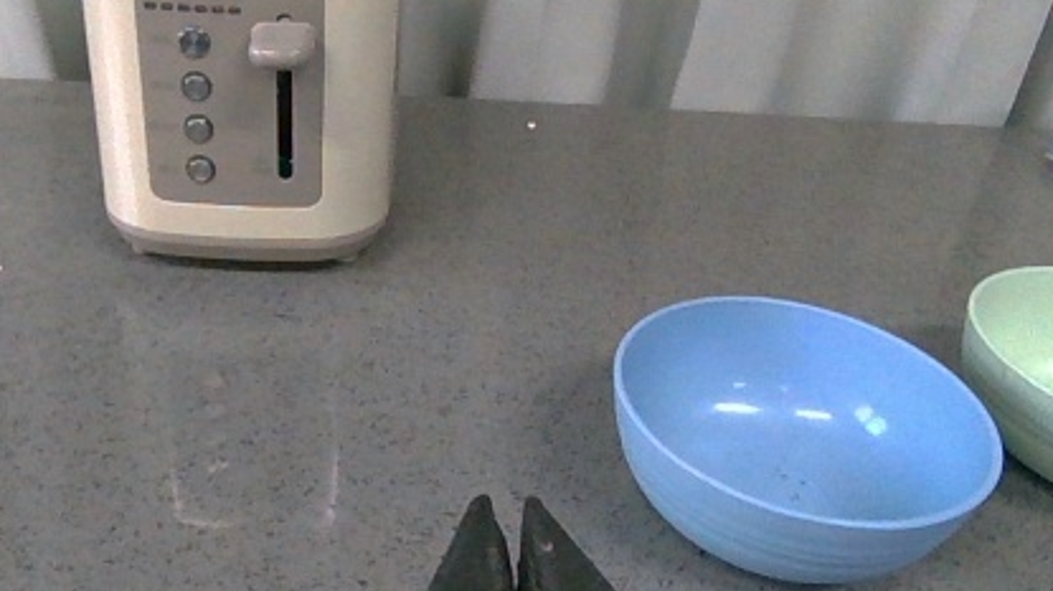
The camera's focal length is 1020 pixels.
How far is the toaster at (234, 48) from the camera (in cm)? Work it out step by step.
Actual size ≈ 14.0 cm
Endpoints: (90, 48), (394, 48)
Size in the image = 394 - 90 = 304 px
Depth = focal length · actual size / size in the image = 1020 · 14.0 / 304 = 47.0 cm
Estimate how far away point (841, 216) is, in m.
0.622
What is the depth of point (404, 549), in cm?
36.3
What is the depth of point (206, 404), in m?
0.431
